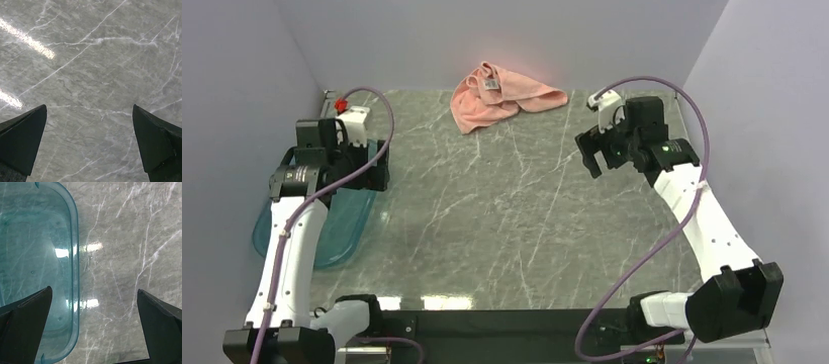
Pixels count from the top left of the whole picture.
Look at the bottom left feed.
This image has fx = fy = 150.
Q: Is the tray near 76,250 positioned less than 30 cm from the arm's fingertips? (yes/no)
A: yes
